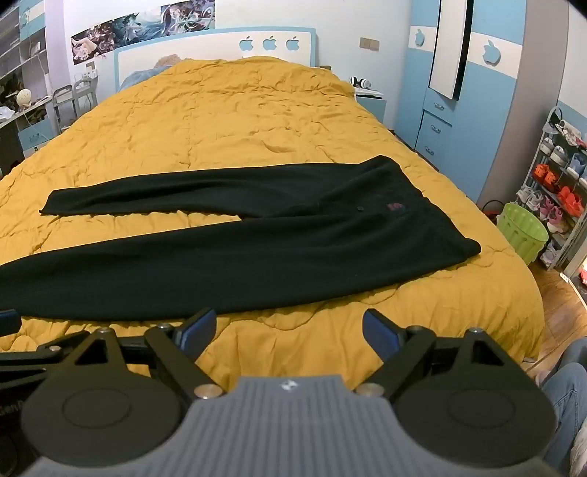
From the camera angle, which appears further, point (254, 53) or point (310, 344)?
point (254, 53)

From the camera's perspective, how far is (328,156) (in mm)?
671

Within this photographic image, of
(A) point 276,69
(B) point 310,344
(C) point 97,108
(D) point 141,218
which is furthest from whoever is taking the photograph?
(A) point 276,69

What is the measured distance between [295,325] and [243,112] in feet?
3.054

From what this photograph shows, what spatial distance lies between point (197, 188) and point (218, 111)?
65.0 centimetres

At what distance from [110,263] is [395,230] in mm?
433

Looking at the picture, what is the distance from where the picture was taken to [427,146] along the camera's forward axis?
182.2cm

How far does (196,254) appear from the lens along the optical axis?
358mm

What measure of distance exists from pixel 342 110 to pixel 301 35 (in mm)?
1145

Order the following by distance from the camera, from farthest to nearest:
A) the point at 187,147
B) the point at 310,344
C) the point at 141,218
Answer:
the point at 187,147
the point at 141,218
the point at 310,344

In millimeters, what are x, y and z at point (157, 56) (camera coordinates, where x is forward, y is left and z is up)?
(1525, 1020, 1447)

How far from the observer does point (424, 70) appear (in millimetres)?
1588

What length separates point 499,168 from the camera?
1188 millimetres

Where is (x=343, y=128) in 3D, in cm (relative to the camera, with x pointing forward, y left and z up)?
(86.2, -17.7, 40.0)

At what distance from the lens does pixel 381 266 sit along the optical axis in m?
0.346

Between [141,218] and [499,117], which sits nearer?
[141,218]

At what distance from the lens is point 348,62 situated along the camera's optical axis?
5.930ft

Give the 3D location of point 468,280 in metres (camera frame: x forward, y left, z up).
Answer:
(0.324, -0.248, -0.049)

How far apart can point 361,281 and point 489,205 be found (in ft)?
5.289

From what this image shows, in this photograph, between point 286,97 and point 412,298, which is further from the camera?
point 286,97

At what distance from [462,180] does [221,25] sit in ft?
6.676

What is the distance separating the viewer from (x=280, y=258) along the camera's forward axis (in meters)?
0.353

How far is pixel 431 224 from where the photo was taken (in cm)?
42.5
